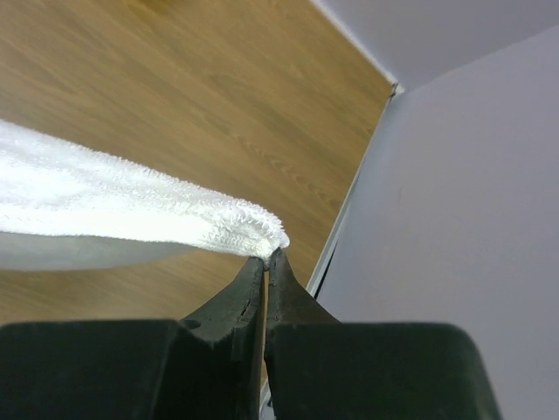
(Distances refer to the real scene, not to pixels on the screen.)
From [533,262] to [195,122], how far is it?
44.3cm

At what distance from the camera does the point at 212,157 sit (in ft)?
1.66

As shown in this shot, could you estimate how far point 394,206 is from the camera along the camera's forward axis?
541 mm

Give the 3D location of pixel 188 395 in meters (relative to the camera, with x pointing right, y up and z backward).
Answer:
(-0.010, -0.020, -0.038)

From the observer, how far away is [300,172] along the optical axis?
1.907ft

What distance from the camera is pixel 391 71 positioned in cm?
69.0

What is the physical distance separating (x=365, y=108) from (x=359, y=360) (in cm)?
68.2

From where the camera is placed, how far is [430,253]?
1.467 ft

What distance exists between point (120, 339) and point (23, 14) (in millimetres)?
519

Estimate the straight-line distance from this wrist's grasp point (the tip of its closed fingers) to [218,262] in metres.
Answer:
0.37

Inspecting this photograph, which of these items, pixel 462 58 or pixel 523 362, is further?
pixel 462 58

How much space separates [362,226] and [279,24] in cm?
36.3

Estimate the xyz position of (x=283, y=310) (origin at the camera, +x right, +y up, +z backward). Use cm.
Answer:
(0.1, -2.3, -8.3)

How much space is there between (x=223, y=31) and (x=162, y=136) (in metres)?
0.19

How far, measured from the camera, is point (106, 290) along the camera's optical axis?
1.409 ft

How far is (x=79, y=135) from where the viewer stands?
0.42m

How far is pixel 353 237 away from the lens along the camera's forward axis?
1.930ft

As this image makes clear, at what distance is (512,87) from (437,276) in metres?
0.28

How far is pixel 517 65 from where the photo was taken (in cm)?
47.4

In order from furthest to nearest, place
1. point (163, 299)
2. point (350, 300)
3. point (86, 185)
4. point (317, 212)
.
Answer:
point (317, 212), point (350, 300), point (163, 299), point (86, 185)

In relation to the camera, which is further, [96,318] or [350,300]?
[350,300]

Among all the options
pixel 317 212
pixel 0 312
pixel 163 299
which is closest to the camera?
pixel 0 312

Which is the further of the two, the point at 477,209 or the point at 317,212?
the point at 317,212

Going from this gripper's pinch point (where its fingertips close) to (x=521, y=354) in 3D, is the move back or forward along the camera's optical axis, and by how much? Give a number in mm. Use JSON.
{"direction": "forward", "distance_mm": 162}

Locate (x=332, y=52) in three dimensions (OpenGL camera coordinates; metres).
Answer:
(0.093, 0.290, -0.625)

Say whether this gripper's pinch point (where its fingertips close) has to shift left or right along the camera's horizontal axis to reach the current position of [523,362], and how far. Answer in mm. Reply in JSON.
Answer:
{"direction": "right", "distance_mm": 223}

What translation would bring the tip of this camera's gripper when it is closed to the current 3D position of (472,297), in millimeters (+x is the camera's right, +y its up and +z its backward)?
(215, -74, -226)
